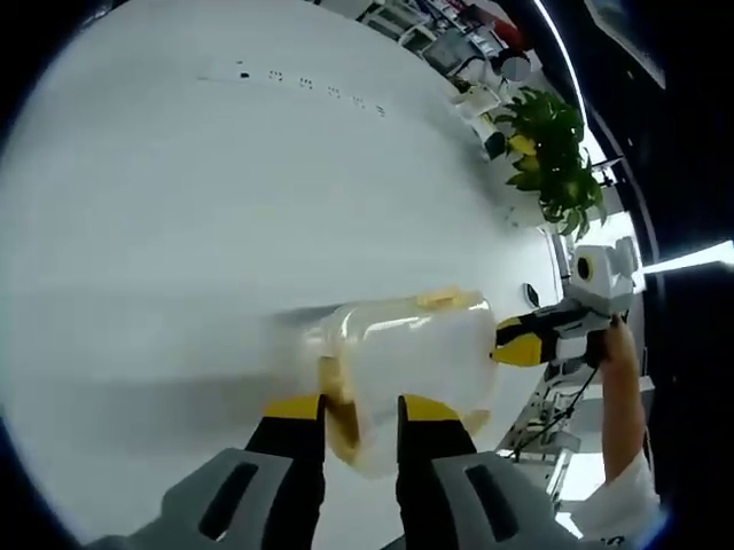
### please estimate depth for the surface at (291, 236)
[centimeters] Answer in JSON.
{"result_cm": 19.4}

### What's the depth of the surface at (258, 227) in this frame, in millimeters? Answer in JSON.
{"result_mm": 178}

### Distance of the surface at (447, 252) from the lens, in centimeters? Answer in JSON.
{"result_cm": 32.7}

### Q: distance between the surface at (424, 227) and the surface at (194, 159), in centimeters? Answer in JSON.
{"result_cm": 27.5}

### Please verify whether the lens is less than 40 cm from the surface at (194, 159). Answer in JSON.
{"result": true}

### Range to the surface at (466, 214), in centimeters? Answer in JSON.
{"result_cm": 39.2}

